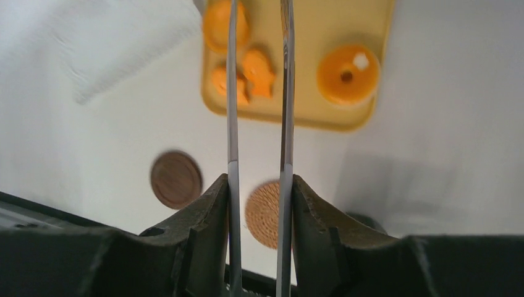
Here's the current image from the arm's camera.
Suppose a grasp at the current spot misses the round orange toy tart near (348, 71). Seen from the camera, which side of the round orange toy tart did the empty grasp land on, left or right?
left
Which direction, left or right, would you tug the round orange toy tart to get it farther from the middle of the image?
right
